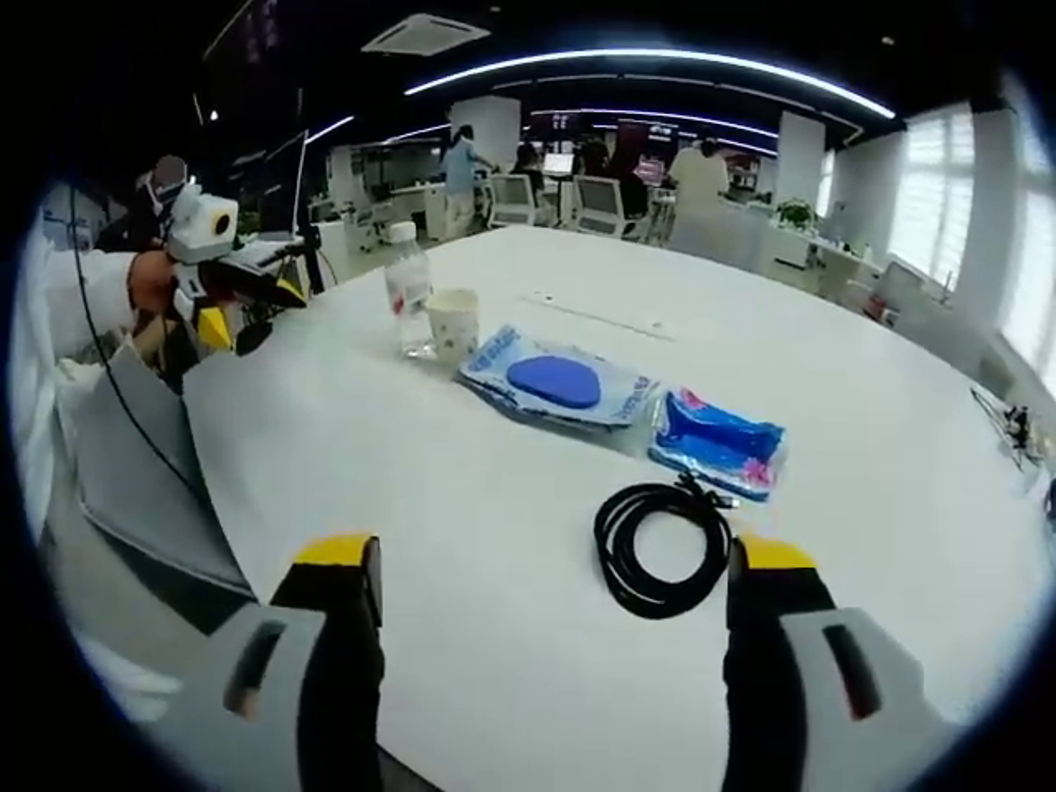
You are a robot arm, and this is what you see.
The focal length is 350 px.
Can you tell how far the bottle at (408,284) is from the camera? A rough figure will do. Answer in a sentence.
The bottle at (408,284) appears at a camera distance of 39 cm.
Quick question, how long is the cup? A rough figure will do. Answer in a sentence.
At full length, the cup measures close to 10 cm.
What depth does the camera see the cap at? A rough figure will do. Answer in a sentence.
In camera coordinates, the cap has a depth of 36 cm.
the depth at the cup? A rough figure will do. Answer in a sentence.
The cup sits 40 cm from the camera.
